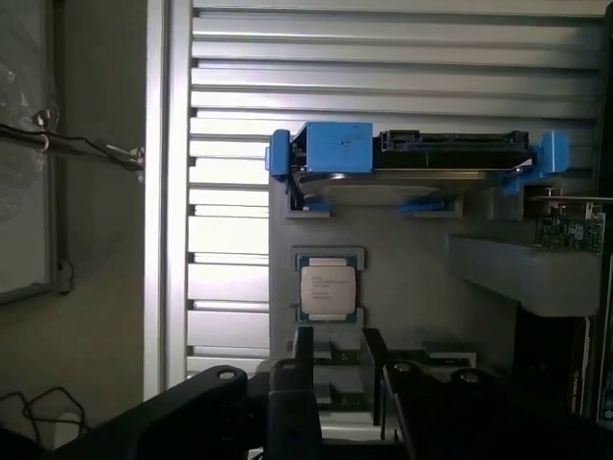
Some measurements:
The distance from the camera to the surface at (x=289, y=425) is 7.8 cm.
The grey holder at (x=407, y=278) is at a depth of 30.0 cm.
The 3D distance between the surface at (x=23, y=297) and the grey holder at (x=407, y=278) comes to 107.5 cm.
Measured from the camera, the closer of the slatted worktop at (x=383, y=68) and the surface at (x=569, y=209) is the surface at (x=569, y=209).
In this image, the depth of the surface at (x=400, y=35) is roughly 30.0 cm.
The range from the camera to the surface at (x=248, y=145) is 30.7 cm.
